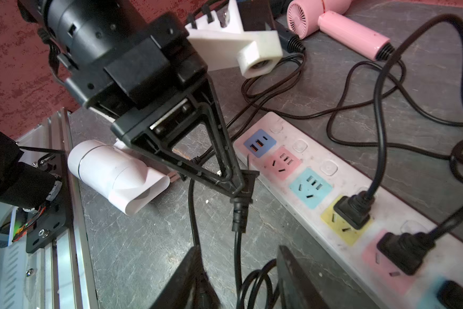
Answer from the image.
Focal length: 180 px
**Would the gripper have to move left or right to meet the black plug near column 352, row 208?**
right

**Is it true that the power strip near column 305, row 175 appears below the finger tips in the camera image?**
no

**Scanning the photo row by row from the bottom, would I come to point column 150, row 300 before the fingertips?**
yes

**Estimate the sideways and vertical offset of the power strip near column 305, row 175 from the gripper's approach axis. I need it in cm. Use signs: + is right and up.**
[+7.4, -2.1]

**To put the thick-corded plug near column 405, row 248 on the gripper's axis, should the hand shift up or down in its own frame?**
down

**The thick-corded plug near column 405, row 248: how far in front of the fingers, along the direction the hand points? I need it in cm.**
2.7

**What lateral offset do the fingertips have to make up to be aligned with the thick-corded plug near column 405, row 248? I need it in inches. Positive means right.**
+4.8

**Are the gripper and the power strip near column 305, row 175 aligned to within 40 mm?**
no

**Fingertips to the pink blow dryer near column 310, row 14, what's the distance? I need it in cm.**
40.7

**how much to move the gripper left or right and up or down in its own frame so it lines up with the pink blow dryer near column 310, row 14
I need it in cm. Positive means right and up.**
[+13.1, +16.0]

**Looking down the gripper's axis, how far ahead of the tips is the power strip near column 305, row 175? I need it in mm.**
111

